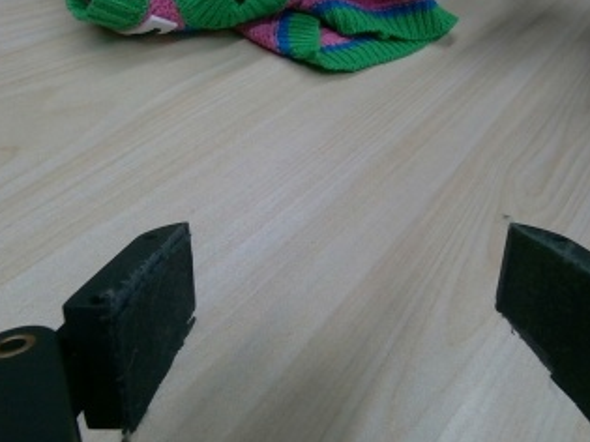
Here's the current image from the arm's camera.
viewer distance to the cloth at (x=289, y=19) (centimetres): 22.6
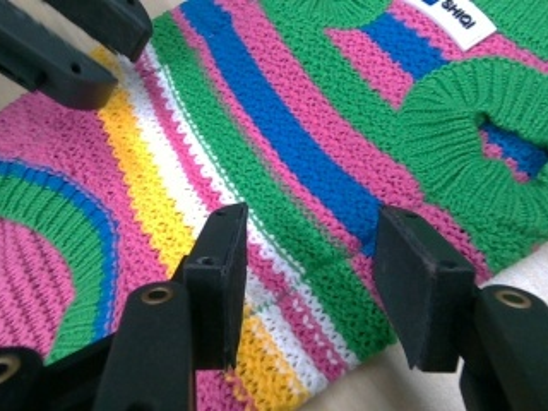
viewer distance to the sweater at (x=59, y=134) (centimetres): 14.9
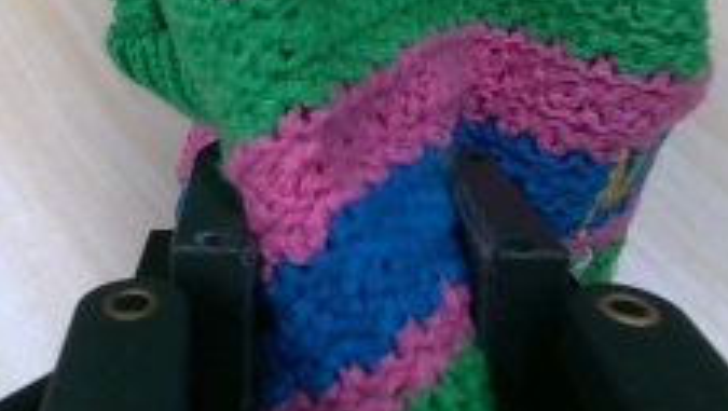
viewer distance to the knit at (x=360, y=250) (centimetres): 7.8
